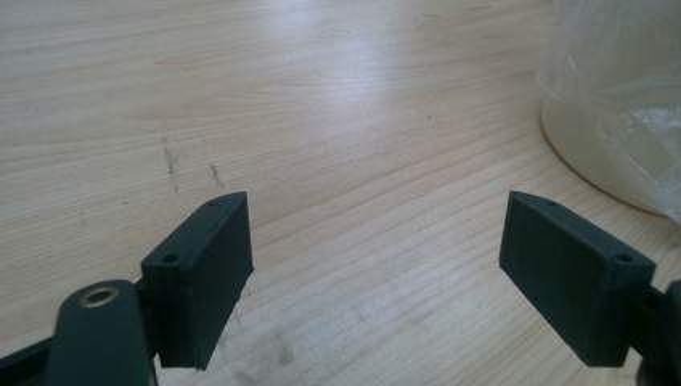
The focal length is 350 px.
Less than 0.08 m between the lens and the spot at (244, 172)? Yes or no? Answer: no
Compare the depth of the spot at (137, 296) and the spot at (15, 245); which is closer to the camera? Answer: the spot at (137, 296)
When you look at this photo, can you tell me which of the two, the spot at (627, 298) or the spot at (619, 123), is positioned farther away from the camera that took it? Answer: the spot at (619, 123)
How far does the camera sit from the spot at (651, 348)? Roughly is fine. Answer: about 0.06 m
how far between the spot at (244, 172) and the spot at (137, 296)
Roughly is fine. Answer: about 0.13 m
Estimate the distance from the camera to the spot at (108, 148). Roughly is fine. Answer: about 0.19 m
